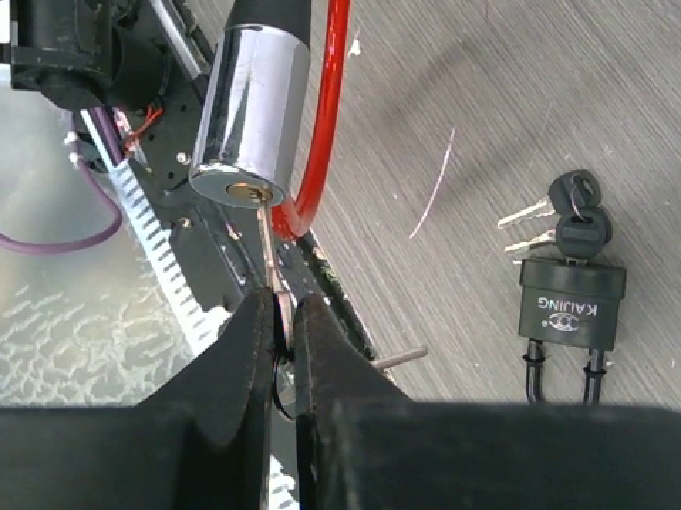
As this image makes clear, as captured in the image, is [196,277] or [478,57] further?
[196,277]

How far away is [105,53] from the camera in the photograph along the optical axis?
0.410m

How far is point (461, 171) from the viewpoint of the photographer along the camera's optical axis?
41.4 cm

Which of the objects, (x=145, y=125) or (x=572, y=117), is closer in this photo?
(x=572, y=117)

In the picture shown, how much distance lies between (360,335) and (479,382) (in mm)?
89

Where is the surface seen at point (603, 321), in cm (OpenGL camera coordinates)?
(14.7, -3.7, -35.9)

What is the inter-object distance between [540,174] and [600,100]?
55mm

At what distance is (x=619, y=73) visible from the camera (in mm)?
375

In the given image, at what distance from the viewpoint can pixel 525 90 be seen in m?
0.397

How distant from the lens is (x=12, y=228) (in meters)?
0.587

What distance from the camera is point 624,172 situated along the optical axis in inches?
14.78

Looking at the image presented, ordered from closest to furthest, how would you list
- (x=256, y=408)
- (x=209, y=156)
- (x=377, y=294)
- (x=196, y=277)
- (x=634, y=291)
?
(x=256, y=408) < (x=209, y=156) < (x=634, y=291) < (x=377, y=294) < (x=196, y=277)

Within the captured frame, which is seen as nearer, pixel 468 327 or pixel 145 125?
pixel 468 327

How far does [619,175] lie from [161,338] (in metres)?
0.363

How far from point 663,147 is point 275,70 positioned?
0.303 meters

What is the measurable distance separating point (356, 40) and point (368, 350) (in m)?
0.224

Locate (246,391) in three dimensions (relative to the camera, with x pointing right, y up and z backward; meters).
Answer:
(-0.013, -0.019, -0.084)

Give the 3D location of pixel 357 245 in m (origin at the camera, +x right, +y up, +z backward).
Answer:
(0.011, 0.007, -0.444)

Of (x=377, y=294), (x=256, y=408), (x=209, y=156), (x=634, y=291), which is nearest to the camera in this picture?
(x=256, y=408)

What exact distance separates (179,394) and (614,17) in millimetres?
384

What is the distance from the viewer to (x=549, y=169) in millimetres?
392

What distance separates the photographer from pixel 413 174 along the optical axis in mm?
427

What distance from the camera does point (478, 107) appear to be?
1.341 feet
